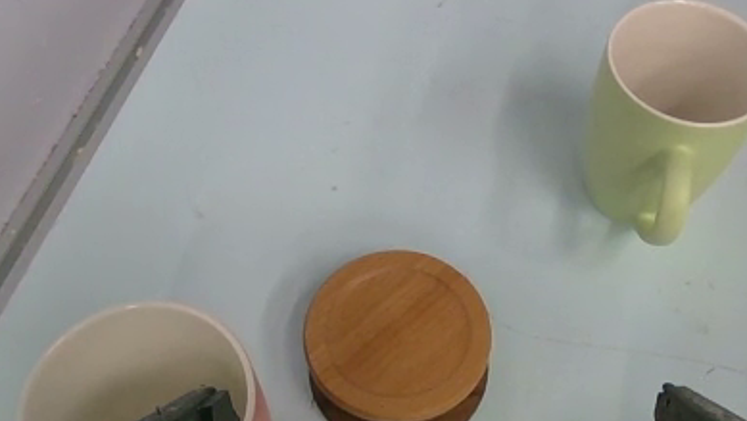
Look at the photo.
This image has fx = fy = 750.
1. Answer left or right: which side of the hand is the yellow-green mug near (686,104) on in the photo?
right
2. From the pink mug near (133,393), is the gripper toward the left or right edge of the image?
right
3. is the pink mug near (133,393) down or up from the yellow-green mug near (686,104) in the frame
down
